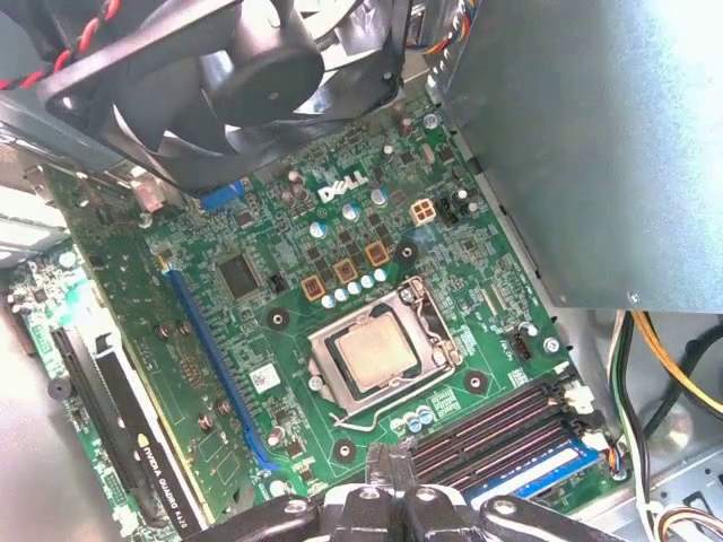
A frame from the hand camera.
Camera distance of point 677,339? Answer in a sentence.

I'd estimate 23.9 cm.

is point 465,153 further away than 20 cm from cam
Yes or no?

Yes

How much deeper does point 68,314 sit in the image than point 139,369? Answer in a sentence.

That's about 6.9 cm.

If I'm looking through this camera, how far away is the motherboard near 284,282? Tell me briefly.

Somewhere near 22.9 cm.

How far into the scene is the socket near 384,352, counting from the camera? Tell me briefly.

Estimated at 22.3 cm.

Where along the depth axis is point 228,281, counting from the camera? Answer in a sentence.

The depth is 23.0 cm.

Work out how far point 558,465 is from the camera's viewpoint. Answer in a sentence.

It's 20.3 cm away.

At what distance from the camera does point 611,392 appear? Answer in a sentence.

That's 22.3 cm.

